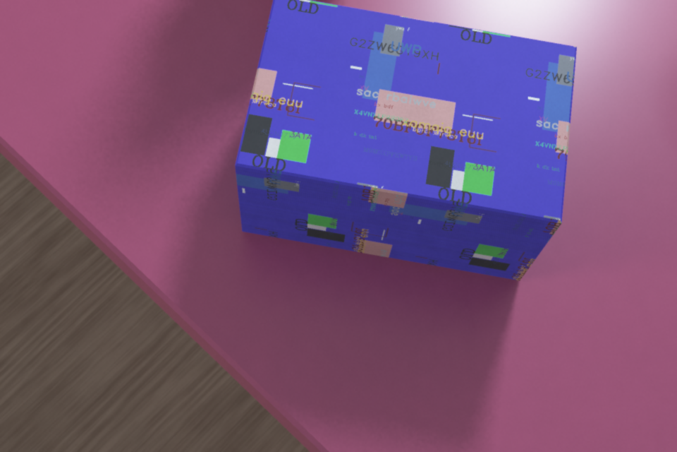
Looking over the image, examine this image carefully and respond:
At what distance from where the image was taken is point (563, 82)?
14.61 inches

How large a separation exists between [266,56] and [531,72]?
103 millimetres

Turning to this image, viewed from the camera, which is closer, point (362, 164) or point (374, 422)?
point (362, 164)

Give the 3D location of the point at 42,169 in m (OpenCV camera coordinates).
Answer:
(-0.130, -0.025, 0.420)

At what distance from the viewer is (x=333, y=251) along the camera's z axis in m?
0.413

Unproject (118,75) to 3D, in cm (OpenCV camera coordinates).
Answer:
(-10.1, -6.9, 43.9)

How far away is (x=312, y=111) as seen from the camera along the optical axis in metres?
0.361

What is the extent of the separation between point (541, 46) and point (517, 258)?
0.278 ft

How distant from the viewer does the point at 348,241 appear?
404mm

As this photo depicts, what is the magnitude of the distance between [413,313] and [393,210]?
5.9 cm

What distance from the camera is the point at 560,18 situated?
1.521ft

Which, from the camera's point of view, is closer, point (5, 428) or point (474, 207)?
point (474, 207)

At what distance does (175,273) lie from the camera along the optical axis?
406mm

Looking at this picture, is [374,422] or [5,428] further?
[5,428]

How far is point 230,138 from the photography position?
0.430m

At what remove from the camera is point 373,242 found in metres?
0.399

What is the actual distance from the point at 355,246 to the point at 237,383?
35.46 inches
